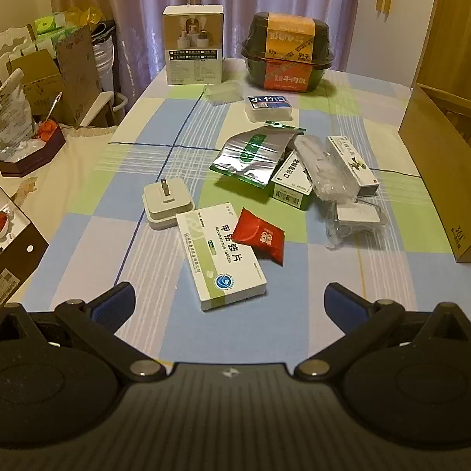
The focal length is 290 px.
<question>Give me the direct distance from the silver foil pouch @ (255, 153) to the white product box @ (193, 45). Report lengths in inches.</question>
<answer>13.8</answer>
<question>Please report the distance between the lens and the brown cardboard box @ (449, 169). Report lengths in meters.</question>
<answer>0.354</answer>
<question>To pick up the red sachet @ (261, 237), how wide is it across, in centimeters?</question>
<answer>3.4</answer>
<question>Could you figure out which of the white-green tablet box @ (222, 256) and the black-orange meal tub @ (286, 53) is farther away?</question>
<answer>black-orange meal tub</answer>
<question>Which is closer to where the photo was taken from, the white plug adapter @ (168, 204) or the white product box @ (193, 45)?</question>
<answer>white plug adapter</answer>
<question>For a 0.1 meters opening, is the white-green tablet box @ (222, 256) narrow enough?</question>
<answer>Yes</answer>
